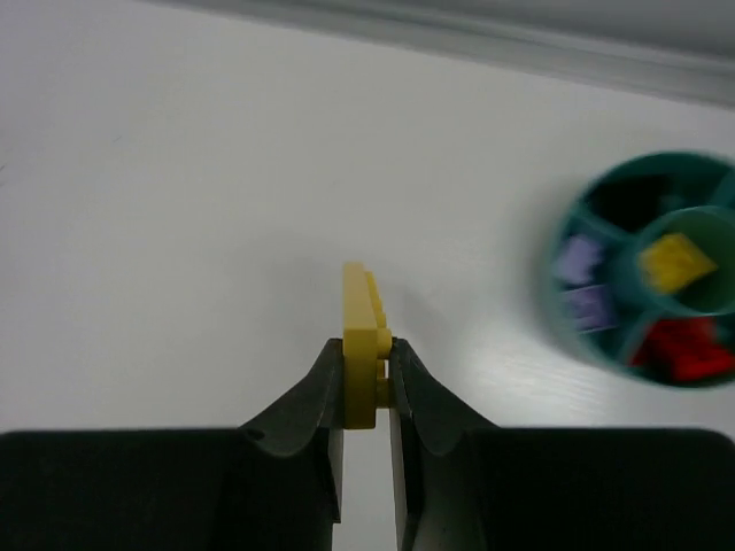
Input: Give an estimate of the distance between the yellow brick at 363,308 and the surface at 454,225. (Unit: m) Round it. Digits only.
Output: 0.26
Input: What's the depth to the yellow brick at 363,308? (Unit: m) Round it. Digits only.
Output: 0.15
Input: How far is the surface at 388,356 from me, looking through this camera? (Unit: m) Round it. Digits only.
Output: 0.13
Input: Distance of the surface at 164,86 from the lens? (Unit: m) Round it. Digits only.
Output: 0.45
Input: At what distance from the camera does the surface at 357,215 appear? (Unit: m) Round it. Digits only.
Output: 0.40
